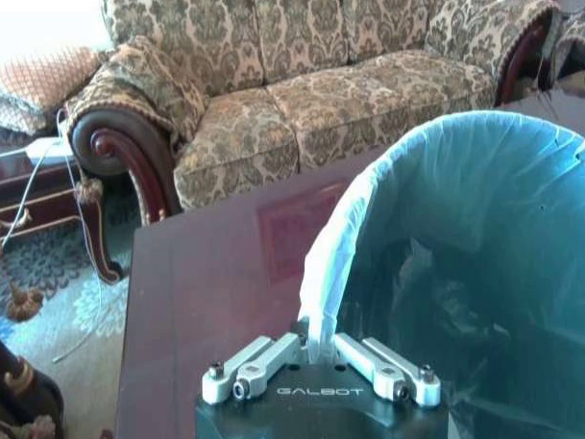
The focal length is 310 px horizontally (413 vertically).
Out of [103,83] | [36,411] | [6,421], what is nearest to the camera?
[6,421]

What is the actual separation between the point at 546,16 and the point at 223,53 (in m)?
1.60

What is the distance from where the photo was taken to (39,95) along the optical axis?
4.338 ft

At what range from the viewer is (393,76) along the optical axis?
163.8cm

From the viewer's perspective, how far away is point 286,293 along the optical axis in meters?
0.67

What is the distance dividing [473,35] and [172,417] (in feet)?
6.29

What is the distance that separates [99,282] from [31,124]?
23.37 inches

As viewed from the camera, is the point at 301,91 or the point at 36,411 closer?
the point at 36,411

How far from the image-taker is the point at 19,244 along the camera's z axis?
174.8 cm

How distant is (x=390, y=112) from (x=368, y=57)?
1.914 ft

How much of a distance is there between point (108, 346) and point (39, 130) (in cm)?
76.7

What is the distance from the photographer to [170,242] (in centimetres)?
84.2

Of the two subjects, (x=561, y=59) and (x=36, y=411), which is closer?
(x=36, y=411)

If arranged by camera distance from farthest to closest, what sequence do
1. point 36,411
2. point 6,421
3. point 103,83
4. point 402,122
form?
point 402,122 > point 103,83 > point 36,411 > point 6,421

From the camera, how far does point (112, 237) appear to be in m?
1.56

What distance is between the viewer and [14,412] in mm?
834

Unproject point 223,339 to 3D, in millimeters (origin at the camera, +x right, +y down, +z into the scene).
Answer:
(-134, 174, 603)

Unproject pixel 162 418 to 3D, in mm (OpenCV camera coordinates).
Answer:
(-213, 245, 508)

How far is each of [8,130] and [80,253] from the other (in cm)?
52.2

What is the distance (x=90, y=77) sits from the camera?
4.892 ft

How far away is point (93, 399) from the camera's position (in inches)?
45.53

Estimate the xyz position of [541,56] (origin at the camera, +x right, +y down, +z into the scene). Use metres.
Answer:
(1.294, -0.637, 1.618)

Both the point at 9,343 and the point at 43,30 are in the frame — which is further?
the point at 43,30
